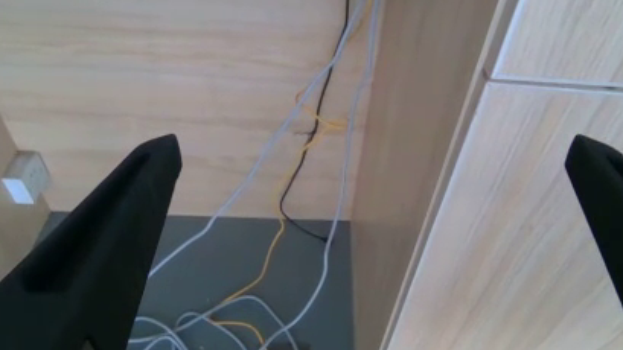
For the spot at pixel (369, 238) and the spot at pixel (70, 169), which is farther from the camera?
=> the spot at pixel (70, 169)
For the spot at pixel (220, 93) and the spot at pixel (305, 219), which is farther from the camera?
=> the spot at pixel (305, 219)
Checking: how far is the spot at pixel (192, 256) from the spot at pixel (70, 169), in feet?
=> 1.1ft
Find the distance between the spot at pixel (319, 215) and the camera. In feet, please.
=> 4.2ft
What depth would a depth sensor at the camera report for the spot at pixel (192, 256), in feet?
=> 4.0ft
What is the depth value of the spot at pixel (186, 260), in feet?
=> 4.0ft
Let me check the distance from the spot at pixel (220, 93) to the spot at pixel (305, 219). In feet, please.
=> 1.4ft
